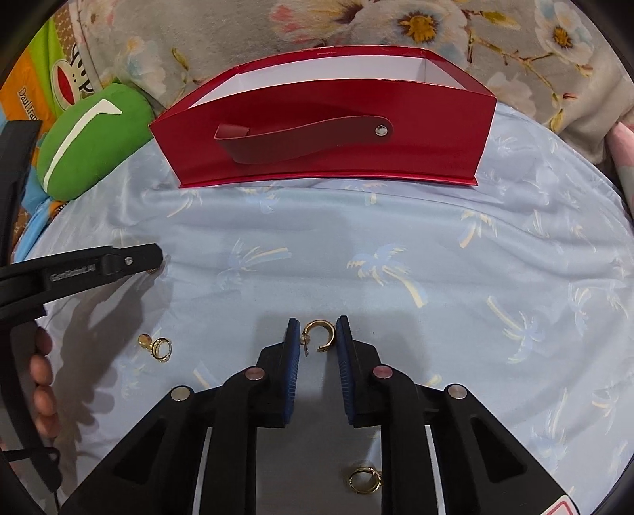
[INFO] foreground pick, the spot at (178, 98) vs the spot at (352, 241): The spot at (352, 241).
[INFO] the spot at (243, 120) to the spot at (174, 244) dist: 12.0 cm.
[INFO] nearer item, the spot at (197, 155) vs the spot at (311, 107): The spot at (311, 107).
[INFO] the spot at (243, 120) camera distance: 17.6 cm.
[INFO] lens-to-spot at (482, 180) distance: 20.6 cm.
